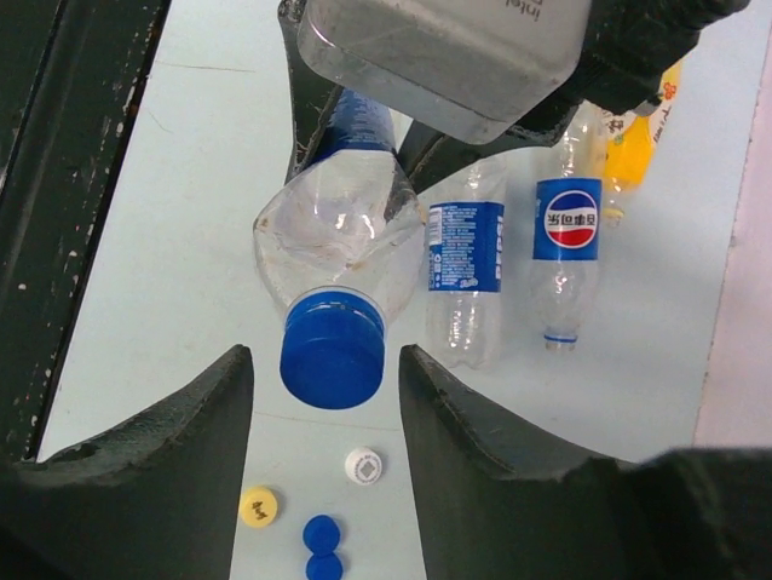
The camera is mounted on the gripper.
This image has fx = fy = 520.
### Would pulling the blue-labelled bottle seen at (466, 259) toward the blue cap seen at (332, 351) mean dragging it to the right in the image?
no

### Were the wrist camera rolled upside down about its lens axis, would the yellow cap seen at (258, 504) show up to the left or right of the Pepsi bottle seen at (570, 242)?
right

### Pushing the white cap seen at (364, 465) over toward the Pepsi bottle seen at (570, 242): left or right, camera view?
right

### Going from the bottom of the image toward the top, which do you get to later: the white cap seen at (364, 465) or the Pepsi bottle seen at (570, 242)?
the Pepsi bottle

